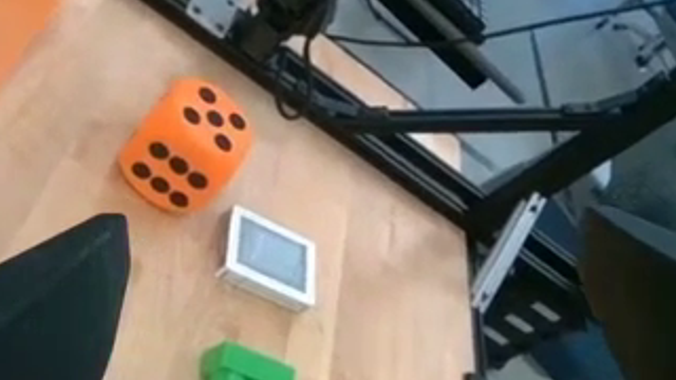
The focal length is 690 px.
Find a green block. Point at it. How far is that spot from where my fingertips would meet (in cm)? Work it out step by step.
Where the fingertips would meet: at (349, 232), depth ≈ 11.0 cm
Green block: at (231, 357), depth ≈ 48.8 cm
Forward = object depth - fingertip depth = 48.8 - 11.0 = 37.8 cm
Right of the fingertips ≈ -4.9 cm
Down from the fingertips ≈ 15.6 cm
Total distance = sqrt(forward^2 + right^2 + down^2) = sqrt(37.8^2 + (-4.9)^2 + 15.6^2) = 41.2 cm
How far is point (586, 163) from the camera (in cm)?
76.1
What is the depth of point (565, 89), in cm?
354.6
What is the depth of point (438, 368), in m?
0.670
